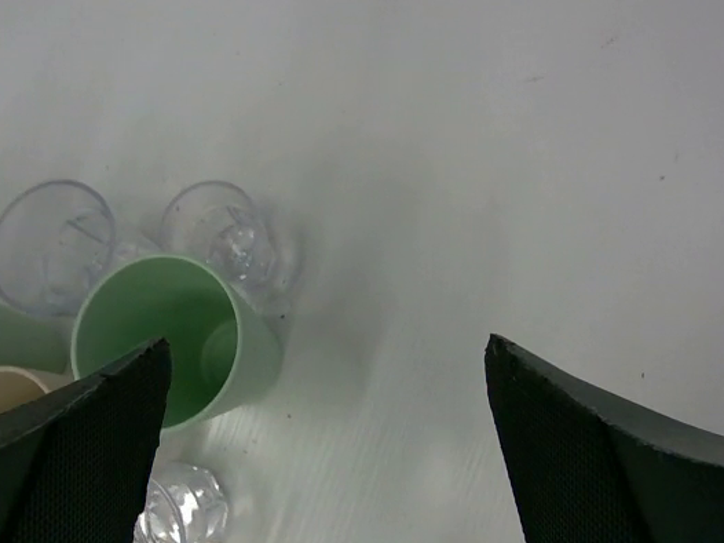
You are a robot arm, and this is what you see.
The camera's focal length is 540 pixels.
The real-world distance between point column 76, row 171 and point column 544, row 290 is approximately 14 in.
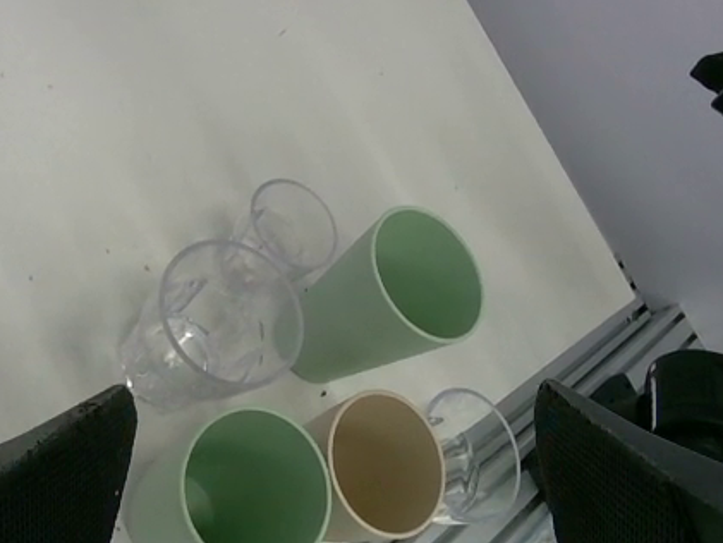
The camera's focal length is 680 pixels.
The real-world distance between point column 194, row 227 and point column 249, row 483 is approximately 7 in.
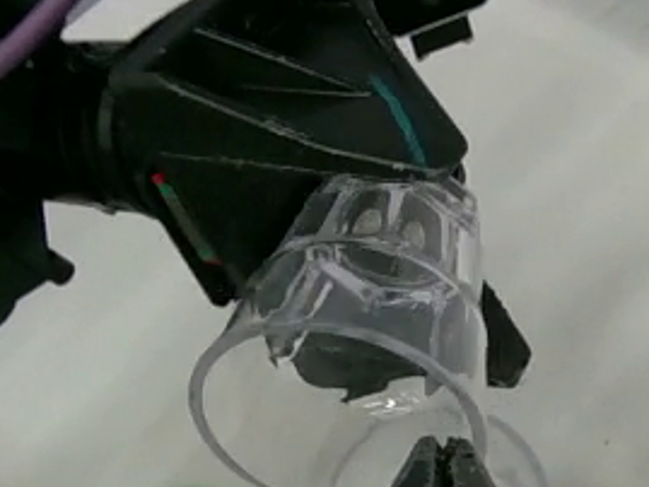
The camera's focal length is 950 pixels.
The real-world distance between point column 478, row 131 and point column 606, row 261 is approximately 5 in.
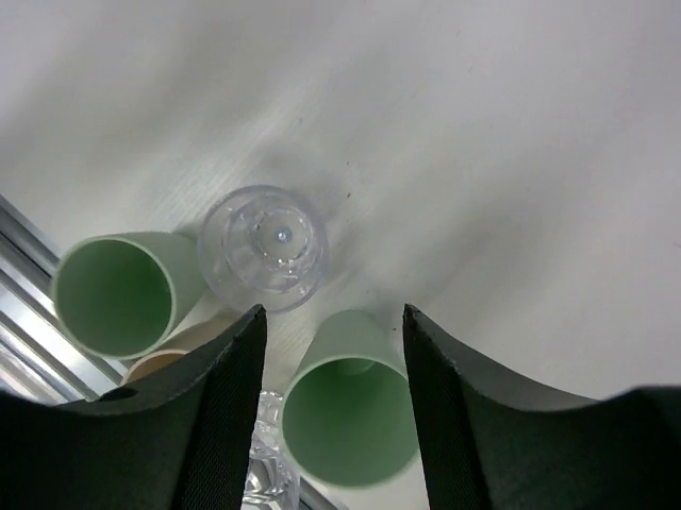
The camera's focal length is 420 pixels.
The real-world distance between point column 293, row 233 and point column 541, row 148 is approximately 8 in.
